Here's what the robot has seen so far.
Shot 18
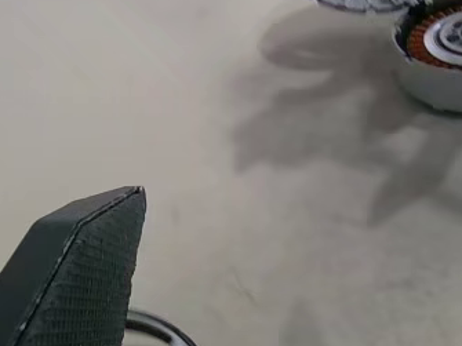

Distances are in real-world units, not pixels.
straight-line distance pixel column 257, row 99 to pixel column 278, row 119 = 2.5 cm
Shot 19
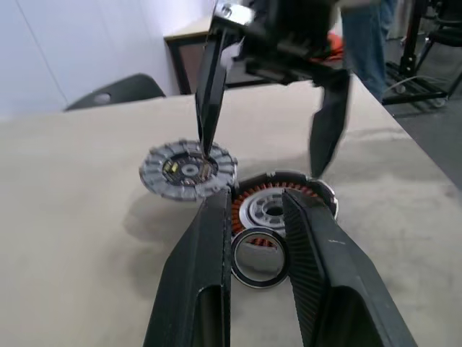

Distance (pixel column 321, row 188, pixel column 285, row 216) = 14.4 cm
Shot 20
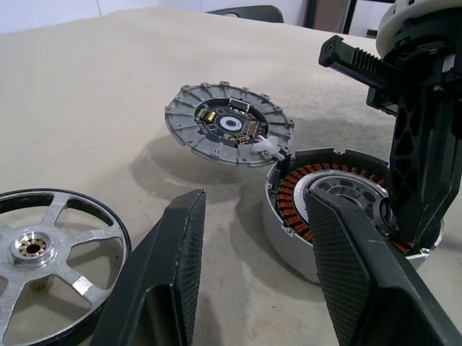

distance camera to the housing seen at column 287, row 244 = 13.8 cm
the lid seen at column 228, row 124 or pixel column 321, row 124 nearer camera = the lid seen at column 228, row 124
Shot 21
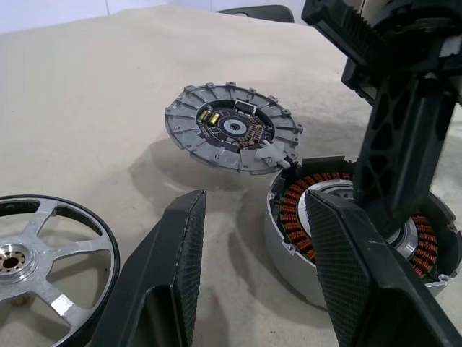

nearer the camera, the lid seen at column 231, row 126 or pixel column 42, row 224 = pixel column 42, row 224
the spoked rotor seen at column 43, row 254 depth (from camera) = 11.5 cm
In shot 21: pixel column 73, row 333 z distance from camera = 10.3 cm
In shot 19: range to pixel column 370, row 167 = 27.6 cm
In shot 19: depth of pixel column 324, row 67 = 19.0 cm
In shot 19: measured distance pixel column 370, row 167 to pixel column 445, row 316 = 15.2 cm
